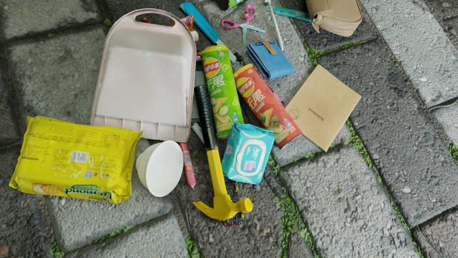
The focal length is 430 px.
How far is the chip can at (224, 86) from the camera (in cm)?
101.0
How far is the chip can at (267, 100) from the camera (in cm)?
103.9
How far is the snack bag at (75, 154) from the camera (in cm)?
87.2
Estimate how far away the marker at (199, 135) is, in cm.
99.2
